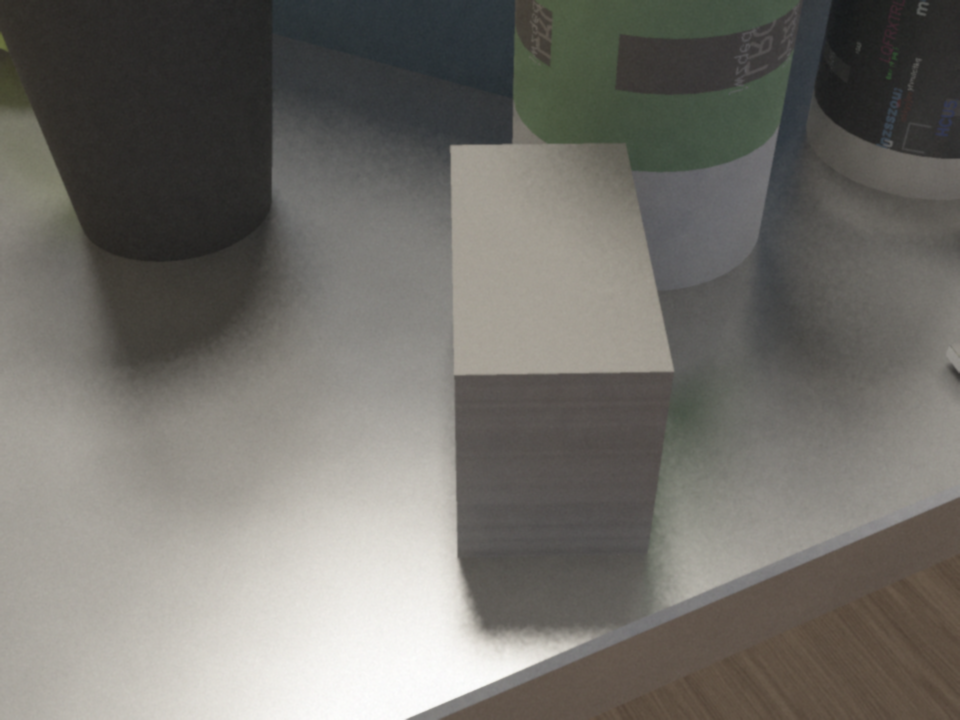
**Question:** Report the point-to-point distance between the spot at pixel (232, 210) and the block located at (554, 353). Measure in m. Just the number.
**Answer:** 0.15

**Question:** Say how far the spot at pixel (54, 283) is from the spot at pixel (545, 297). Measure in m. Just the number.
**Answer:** 0.17

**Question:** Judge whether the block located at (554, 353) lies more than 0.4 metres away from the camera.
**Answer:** no

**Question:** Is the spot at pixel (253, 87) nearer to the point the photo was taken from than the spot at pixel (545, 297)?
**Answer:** no

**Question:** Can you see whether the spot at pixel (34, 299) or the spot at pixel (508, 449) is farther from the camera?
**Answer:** spot at pixel (34, 299)

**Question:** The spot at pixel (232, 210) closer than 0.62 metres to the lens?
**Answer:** yes

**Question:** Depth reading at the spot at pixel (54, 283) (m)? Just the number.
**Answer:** 0.35

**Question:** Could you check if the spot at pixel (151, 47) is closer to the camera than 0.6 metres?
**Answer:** yes

